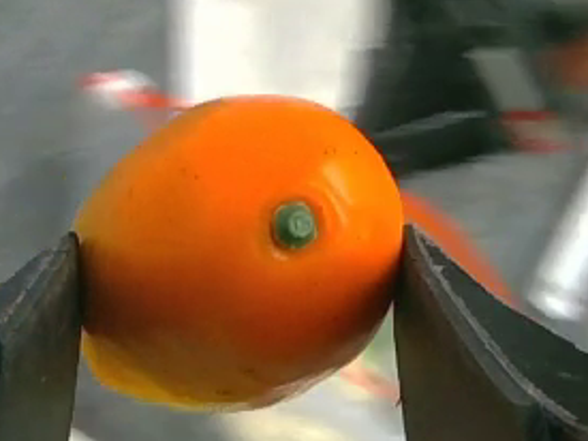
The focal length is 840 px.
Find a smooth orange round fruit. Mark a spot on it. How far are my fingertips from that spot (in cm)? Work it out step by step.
Where the fingertips would meet: at (240, 254), depth ≈ 14.9 cm
Smooth orange round fruit: at (244, 236), depth ≈ 12.3 cm
Forward = object depth − fingertip depth = 12.3 − 14.9 = -2.6 cm
Right of the fingertips ≈ 0.1 cm
Down from the fingertips ≈ -0.6 cm
Total distance = √(forward² + right² + down²) = √((-2.6)² + 0.1² + (-0.6)²) = 2.7 cm
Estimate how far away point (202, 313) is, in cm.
12.6
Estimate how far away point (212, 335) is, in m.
0.126
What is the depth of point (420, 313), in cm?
12.1
